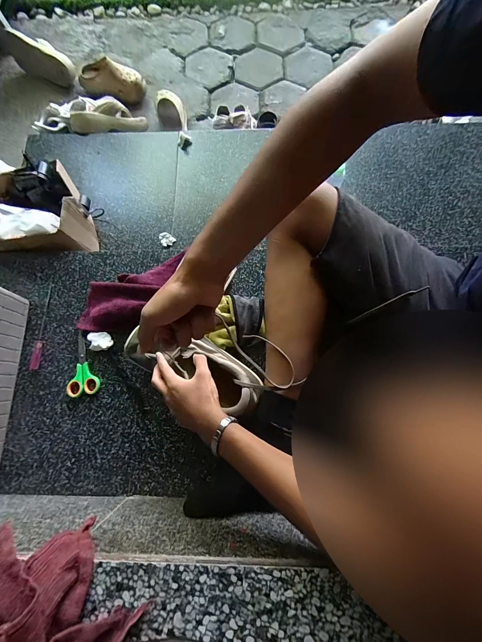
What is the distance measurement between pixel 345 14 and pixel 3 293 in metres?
1.71

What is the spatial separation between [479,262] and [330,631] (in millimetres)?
484

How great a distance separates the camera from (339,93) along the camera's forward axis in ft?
0.82

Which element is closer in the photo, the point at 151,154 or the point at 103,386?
the point at 103,386

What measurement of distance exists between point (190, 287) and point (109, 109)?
103.9 centimetres

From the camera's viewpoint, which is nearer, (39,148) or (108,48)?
(39,148)

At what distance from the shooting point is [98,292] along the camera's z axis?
57.7 cm

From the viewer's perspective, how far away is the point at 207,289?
317mm

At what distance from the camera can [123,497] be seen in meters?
0.49

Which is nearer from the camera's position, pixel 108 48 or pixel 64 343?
pixel 64 343

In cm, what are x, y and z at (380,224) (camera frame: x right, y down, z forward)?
(23.1, -16.0, 44.7)

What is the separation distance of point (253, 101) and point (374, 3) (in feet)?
2.37

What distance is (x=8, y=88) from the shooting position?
3.629ft

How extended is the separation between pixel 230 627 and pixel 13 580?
25.4 centimetres

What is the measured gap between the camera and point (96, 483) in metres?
0.51

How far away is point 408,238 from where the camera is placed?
17.59 inches

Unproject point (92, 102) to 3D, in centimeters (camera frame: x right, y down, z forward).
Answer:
(-52.1, -76.9, 94.9)

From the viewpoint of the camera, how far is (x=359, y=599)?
1.006 feet

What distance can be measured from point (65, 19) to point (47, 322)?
1.51 metres

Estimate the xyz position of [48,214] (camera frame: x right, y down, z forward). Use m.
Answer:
(-0.424, -0.236, 0.596)

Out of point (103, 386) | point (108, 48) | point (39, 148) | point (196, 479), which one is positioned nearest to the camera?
point (196, 479)

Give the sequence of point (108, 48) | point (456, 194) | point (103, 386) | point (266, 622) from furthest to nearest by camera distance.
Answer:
1. point (108, 48)
2. point (456, 194)
3. point (103, 386)
4. point (266, 622)

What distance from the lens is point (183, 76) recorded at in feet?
3.67
